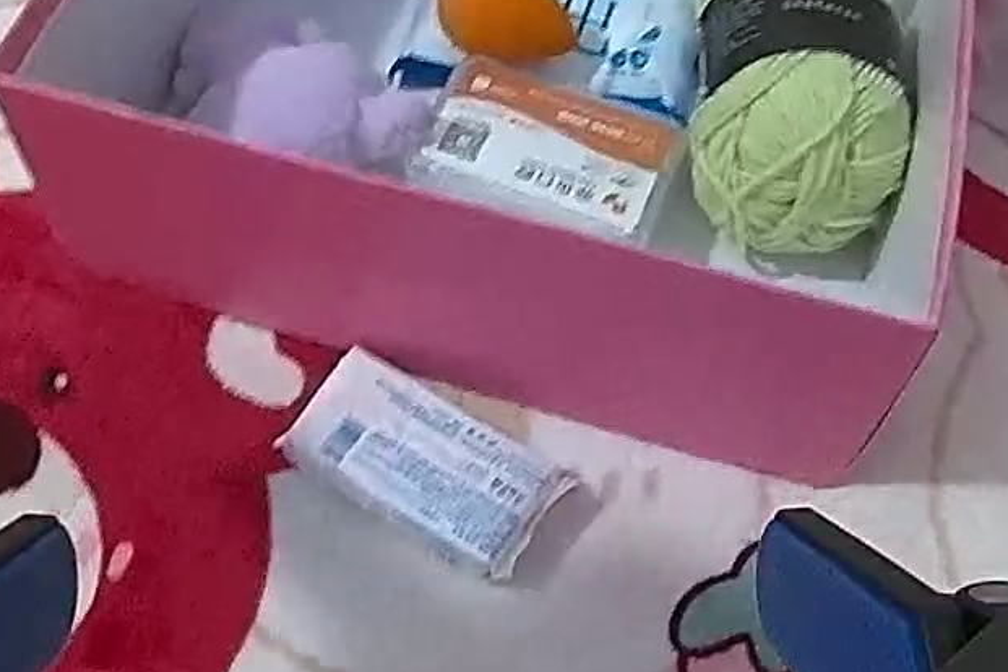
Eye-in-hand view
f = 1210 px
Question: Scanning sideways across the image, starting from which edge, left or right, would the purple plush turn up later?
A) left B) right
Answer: B)

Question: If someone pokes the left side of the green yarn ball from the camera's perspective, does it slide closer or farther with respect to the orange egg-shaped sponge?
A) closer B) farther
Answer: B)

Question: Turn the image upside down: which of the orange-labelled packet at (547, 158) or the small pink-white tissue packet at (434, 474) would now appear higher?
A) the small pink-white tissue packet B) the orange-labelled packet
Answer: A)

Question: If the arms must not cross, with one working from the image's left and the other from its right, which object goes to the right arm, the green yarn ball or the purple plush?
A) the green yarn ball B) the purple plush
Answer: A)

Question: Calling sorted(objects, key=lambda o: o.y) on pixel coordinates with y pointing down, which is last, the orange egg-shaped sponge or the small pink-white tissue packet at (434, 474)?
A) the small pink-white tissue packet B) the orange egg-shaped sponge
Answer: A)

